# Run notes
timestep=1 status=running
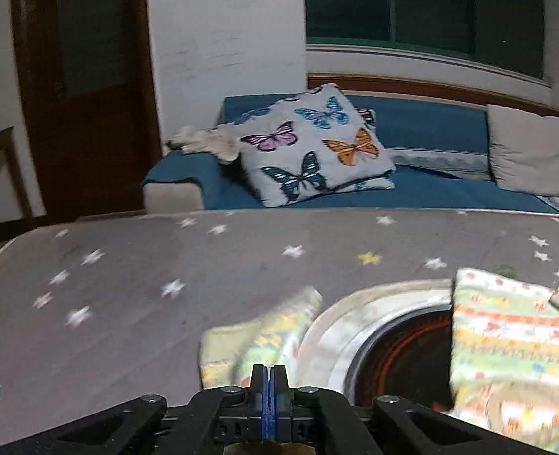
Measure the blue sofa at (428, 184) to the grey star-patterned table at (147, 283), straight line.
~1.49 m

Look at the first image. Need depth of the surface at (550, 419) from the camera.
I'd say 0.19 m.

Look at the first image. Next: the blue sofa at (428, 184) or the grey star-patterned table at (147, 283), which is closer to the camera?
That's the grey star-patterned table.

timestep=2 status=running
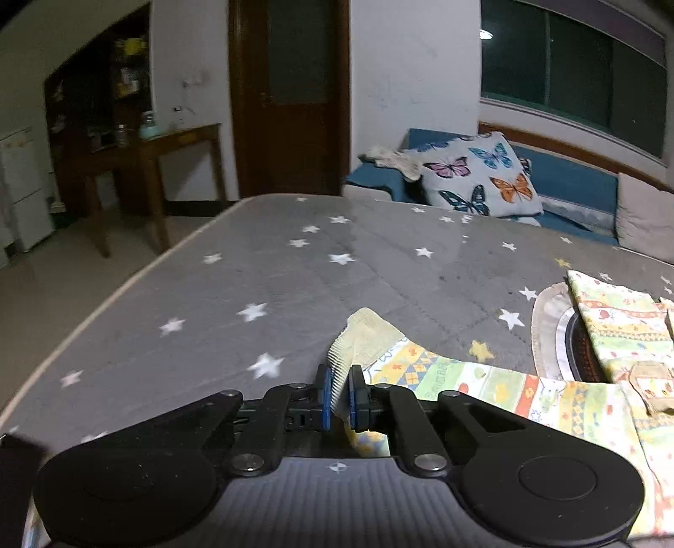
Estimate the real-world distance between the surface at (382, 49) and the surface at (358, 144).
Around 0.65 m, point to point.

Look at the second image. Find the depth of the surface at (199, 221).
It's about 2.25 m away.

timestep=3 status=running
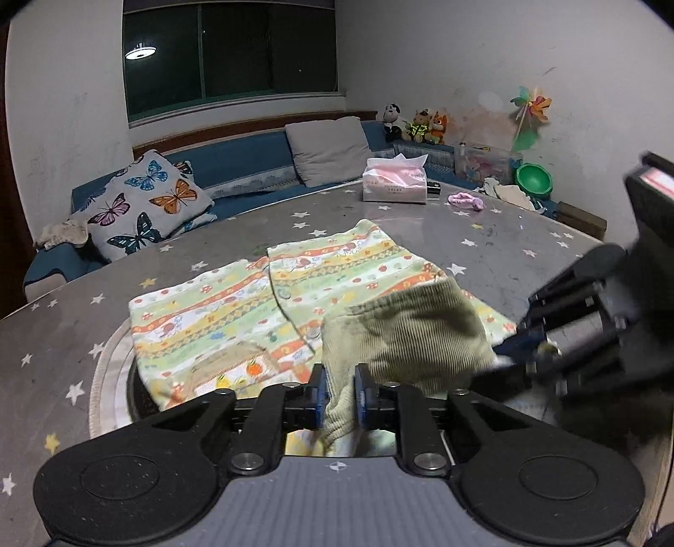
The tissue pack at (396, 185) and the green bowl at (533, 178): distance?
Best guess: 1.59 m.

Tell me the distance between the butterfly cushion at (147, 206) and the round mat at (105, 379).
The distance is about 1.26 m.

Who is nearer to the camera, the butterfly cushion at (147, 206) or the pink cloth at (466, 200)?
The pink cloth, I think.

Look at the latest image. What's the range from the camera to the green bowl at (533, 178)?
Estimated at 1.57 m.

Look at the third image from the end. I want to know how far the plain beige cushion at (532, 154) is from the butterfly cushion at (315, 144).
It's about 1.20 m.

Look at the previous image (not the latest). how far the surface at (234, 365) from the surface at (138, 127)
2.64 m or so.

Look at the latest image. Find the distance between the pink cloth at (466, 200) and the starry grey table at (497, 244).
Just about 0.16 m.

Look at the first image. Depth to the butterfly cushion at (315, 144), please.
It's about 1.43 m away.

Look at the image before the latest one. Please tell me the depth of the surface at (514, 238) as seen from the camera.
I'd estimate 0.41 m.

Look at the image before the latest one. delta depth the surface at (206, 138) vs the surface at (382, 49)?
Around 0.40 m, I think.

